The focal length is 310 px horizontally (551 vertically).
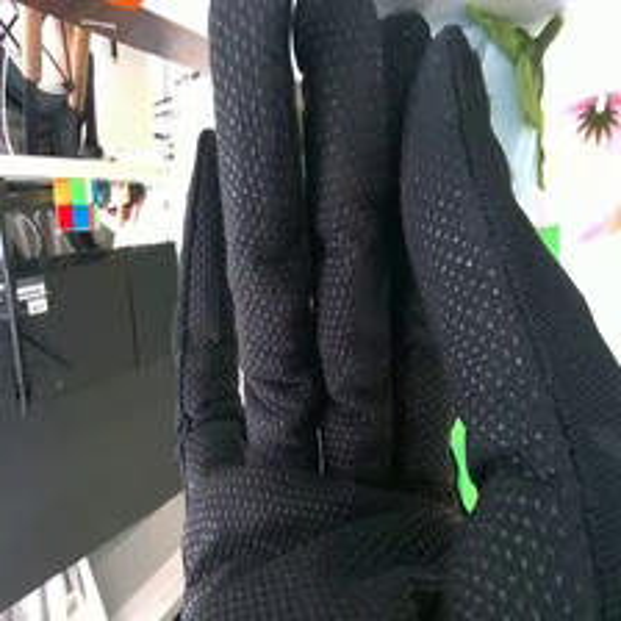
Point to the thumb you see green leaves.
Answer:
(530,76)

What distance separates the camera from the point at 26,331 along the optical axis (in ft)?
1.828

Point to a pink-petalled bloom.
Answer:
[597,123]

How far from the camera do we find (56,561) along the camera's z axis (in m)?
0.619
